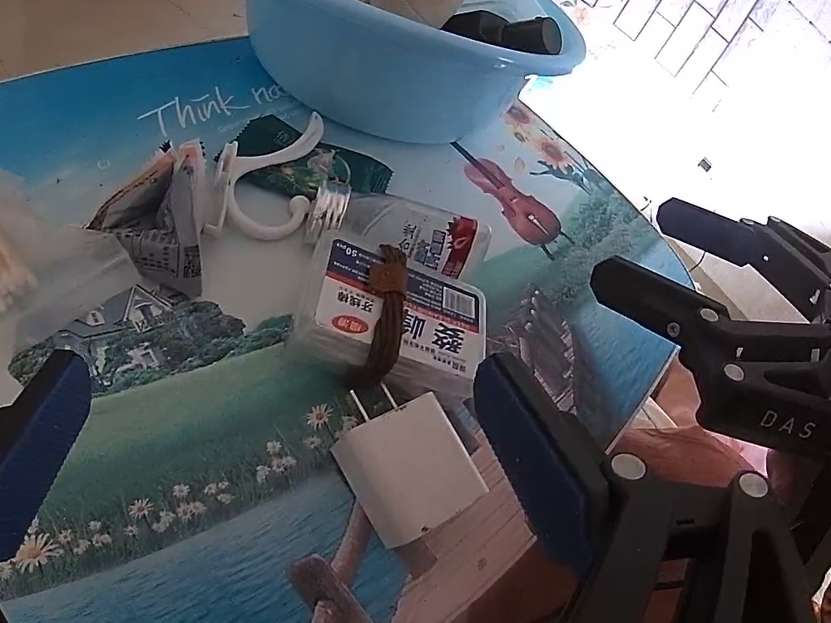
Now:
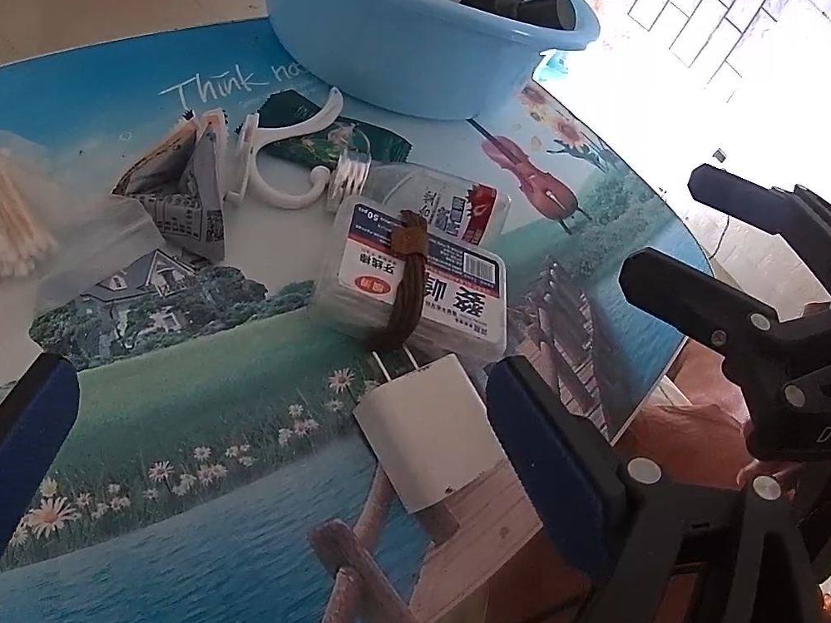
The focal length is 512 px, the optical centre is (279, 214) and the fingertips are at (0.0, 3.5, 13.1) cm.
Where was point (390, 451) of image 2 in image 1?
[367, 488]
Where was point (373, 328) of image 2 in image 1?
[352, 365]
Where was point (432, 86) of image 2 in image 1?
[414, 110]
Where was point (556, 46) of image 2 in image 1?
[540, 72]
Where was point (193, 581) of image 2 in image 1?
[174, 615]
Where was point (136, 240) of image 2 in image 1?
[114, 276]
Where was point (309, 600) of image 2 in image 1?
out of view
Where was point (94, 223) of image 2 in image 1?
[71, 258]
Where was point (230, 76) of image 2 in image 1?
[209, 99]
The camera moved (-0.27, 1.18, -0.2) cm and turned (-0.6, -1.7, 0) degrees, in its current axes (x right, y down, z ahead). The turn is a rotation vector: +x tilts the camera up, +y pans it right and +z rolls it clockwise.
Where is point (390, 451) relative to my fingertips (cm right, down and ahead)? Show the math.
Same point in image 1: (367, 488)
Lens distortion: too large to triangulate
Depth by eye ~ 15.2 cm
Right of the camera ~ 3.6 cm
Down from the camera ~ 7.8 cm
From the fingertips = (right, down, depth) - fingertips = (3.6, 7.8, 15.2) - (0.0, 3.5, 13.1) = (3.6, 4.3, 2.1) cm
Is that point where the fingertips would close? no
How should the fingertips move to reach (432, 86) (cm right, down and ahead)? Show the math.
Same point in image 1: (414, 110)
Lens distortion: too large to triangulate
Depth by eye ~ 27.6 cm
Right of the camera ~ 8.7 cm
Down from the camera ~ -7.3 cm
From the fingertips = (right, down, depth) - fingertips = (8.7, -7.3, 27.6) - (0.0, 3.5, 13.1) = (8.7, -10.8, 14.5) cm
Is that point where the fingertips would close? no
